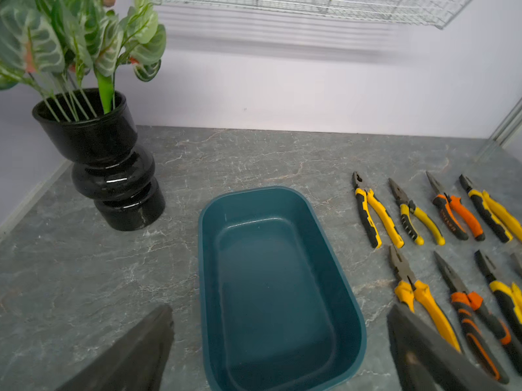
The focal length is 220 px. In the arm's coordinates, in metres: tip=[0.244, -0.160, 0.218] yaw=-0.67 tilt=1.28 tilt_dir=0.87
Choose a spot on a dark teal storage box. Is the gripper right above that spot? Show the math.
Dark teal storage box: at (284, 333)
Spot straight below the gripper: (256, 390)
Gap right in the picture ≈ 0.033 m
Gap up in the picture ≈ 0.052 m
Picture right, in the arm's axes = (cos(yaw), sin(yaw)) = (cos(-0.67), sin(-0.67)) = (0.784, -0.621)
Picture up, in the arm's axes = (-sin(yaw), cos(yaw)) = (0.621, 0.784)
Move = gap right * picture right + gap up * picture up = 0.033 * (0.784, -0.621) + 0.052 * (0.621, 0.784) = (0.058, 0.020) m
New position = tip + move = (0.244, -0.160) + (0.058, 0.020) = (0.302, -0.140) m
Length of the move = sqrt(0.058^2 + 0.020^2) = 0.061 m
Lined up (within 0.02 m)? 0.061 >= 0.02, so no
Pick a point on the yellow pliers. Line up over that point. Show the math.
Yellow pliers: at (411, 289)
Spot straight below the gripper: (256, 390)
Gap right in the picture ≈ 0.215 m
Gap up in the picture ≈ 0.103 m
Picture right, in the arm's axes = (cos(yaw), sin(yaw)) = (cos(-0.67), sin(-0.67)) = (0.784, -0.621)
Picture up, in the arm's axes = (-sin(yaw), cos(yaw)) = (0.621, 0.784)
Move = gap right * picture right + gap up * picture up = 0.215 * (0.784, -0.621) + 0.103 * (0.621, 0.784) = (0.233, -0.053) m
New position = tip + move = (0.244, -0.160) + (0.233, -0.053) = (0.477, -0.213) m
Length of the move = sqrt(0.233^2 + (-0.053)^2) = 0.239 m
Lined up already (within 0.02 m)? 0.239 >= 0.02, so no
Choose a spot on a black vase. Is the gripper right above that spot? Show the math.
Black vase: at (113, 177)
Spot straight below the gripper: (256, 390)
Gap right in the picture ≈ -0.211 m
Gap up in the picture ≈ 0.199 m
Picture right, in the arm's axes = (cos(yaw), sin(yaw)) = (cos(-0.67), sin(-0.67)) = (0.784, -0.621)
Picture up, in the arm's axes = (-sin(yaw), cos(yaw)) = (0.621, 0.784)
Move = gap right * picture right + gap up * picture up = -0.211 * (0.784, -0.621) + 0.199 * (0.621, 0.784) = (-0.042, 0.287) m
New position = tip + move = (0.244, -0.160) + (-0.042, 0.287) = (0.202, 0.127) m
Length of the move = sqrt((-0.042)^2 + 0.287^2) = 0.290 m
Lined up (within 0.02 m)? 0.290 >= 0.02, so no
